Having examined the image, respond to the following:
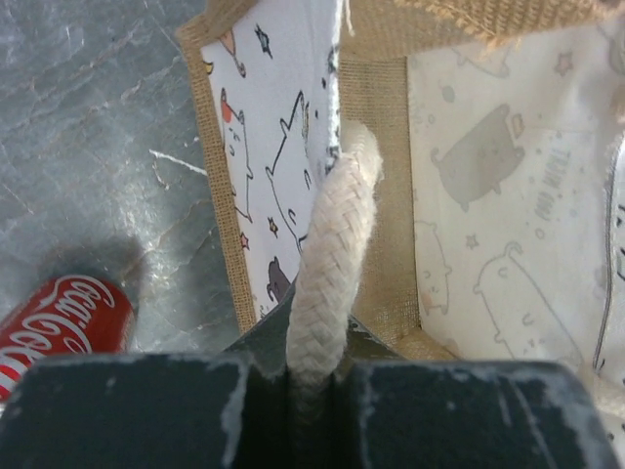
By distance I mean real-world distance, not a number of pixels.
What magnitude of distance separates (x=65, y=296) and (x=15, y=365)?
2.29 inches

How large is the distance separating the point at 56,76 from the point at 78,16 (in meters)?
0.03

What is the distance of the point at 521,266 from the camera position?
0.19m

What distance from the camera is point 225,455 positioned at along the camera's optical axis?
30mm

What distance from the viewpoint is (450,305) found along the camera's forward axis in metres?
0.24

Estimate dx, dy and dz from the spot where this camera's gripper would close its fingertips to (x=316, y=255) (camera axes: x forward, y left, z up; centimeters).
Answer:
(-7.5, -0.2, 1.5)

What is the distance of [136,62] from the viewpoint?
0.696 feet

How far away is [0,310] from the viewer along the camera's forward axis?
225mm

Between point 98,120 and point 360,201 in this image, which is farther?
point 98,120

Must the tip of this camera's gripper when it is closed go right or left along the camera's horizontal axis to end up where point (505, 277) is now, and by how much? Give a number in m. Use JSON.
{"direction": "right", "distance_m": 0.102}

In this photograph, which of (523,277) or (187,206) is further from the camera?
(187,206)

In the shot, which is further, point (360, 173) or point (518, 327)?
point (518, 327)

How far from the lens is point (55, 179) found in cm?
21.5

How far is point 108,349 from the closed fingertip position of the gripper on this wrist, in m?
0.11

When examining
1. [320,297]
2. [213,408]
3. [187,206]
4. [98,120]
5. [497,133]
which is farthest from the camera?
[187,206]

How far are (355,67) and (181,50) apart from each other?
10.1cm

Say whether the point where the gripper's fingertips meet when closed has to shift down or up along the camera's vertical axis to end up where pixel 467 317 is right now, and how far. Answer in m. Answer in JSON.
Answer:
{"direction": "down", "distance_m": 0.031}

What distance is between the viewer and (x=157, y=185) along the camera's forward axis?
0.23 meters

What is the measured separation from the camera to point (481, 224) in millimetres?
210

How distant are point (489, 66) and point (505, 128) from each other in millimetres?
32

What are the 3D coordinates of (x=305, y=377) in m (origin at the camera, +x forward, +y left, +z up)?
(0.072, 0.003, -0.027)

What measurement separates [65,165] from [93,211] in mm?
29

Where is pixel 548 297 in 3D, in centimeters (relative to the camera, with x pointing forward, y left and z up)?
(18.3, -11.2, -3.1)

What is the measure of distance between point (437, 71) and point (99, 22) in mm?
186

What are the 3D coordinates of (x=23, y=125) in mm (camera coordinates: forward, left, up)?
(204, 159, 59)

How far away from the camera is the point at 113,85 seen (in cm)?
21.2

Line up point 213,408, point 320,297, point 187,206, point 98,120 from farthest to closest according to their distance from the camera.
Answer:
point 187,206, point 98,120, point 320,297, point 213,408
